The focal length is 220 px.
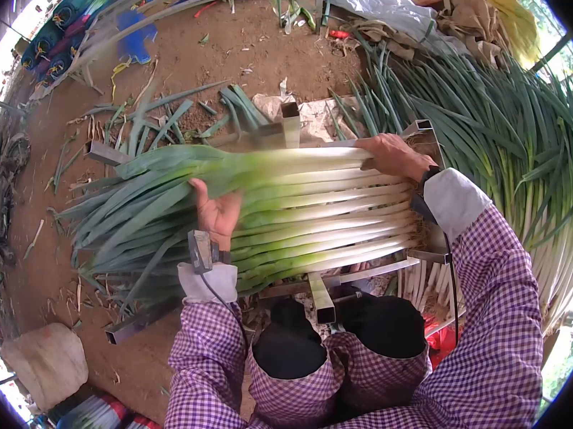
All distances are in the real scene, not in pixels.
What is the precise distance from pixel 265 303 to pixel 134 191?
0.518 meters

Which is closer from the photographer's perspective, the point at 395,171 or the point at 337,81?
the point at 395,171

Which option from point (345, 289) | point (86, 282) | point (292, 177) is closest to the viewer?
point (292, 177)

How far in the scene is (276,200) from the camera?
18.86 inches

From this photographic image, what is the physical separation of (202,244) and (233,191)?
5.78 inches

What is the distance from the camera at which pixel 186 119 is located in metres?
0.751

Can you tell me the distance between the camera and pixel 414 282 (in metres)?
0.655

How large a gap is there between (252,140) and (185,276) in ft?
1.828

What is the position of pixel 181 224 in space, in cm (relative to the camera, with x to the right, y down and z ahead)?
(-23.6, 2.4, 45.6)

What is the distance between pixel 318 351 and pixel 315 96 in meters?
0.799

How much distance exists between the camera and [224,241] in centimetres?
39.0

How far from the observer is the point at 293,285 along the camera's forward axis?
1.653 feet

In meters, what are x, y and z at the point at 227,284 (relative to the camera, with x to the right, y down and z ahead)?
(-0.098, 0.119, 0.350)

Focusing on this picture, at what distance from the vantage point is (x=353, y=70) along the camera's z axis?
754 millimetres

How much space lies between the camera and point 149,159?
13.64 inches

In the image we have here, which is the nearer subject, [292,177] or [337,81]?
[292,177]

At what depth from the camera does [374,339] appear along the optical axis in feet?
0.869

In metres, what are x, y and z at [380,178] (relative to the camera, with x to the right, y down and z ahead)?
(0.224, -0.083, 0.486)

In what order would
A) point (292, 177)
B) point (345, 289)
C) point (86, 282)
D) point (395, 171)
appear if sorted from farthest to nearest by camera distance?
point (86, 282)
point (345, 289)
point (292, 177)
point (395, 171)

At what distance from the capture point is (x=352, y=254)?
480 millimetres

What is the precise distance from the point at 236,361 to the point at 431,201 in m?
0.411

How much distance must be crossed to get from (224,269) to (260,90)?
693mm

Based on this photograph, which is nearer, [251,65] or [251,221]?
[251,221]
